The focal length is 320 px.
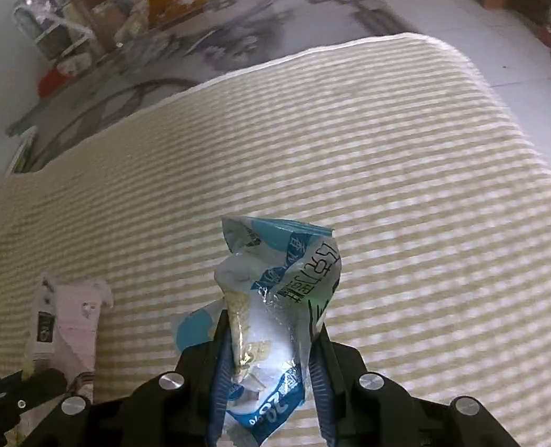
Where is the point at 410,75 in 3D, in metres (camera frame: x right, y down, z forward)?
(0.126, -0.139, 0.261)

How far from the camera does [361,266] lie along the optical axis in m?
0.19

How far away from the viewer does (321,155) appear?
24.0 cm

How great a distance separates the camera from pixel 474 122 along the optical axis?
8.51 inches

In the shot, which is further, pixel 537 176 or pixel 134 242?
pixel 134 242

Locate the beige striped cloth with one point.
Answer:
(426, 203)

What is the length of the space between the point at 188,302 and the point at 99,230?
136 mm

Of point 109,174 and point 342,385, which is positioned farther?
point 109,174

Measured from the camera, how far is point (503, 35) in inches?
53.56

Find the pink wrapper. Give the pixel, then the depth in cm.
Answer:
(68,323), 17.6 cm

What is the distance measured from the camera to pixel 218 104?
313mm

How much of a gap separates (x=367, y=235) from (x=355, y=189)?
0.123ft

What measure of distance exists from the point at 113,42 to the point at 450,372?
825mm

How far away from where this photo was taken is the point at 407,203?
0.20m

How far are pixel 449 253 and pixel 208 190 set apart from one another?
18.4cm

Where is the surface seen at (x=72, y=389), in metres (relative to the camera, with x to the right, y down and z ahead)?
(-0.131, 0.105, 0.157)

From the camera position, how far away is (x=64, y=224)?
0.30 metres

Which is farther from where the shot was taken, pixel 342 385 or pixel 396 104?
pixel 396 104

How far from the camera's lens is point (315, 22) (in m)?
0.36
